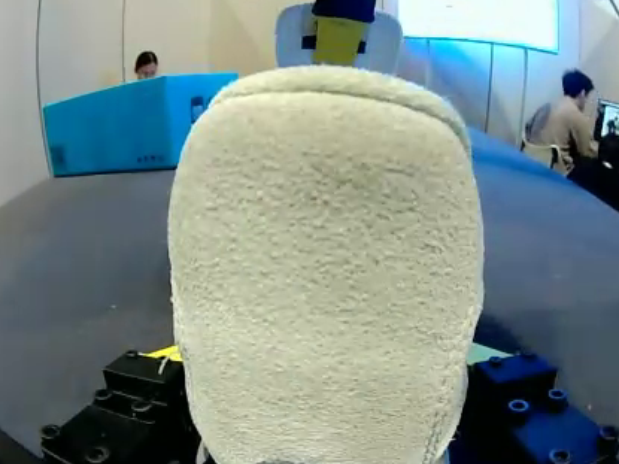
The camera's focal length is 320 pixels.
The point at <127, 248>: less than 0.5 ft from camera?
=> No.
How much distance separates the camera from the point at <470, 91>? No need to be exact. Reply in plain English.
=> The point at <470, 91> lies at roughly 6 ft from the camera.
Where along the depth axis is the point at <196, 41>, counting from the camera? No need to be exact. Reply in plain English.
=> Measured from the camera, the point at <196, 41> is 7 ft away.
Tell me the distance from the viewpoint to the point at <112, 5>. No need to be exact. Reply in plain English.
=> The distance between the lens and the point at <112, 5> is 5 ft.
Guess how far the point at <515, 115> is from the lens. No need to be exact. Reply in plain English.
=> Looking through the camera, the point at <515, 115> is about 6 ft away.
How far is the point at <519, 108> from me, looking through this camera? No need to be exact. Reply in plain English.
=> The camera is separated from the point at <519, 108> by 5 ft.
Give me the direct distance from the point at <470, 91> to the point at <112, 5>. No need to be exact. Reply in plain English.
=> The distance separating the point at <470, 91> and the point at <112, 5> is roughly 9 ft.
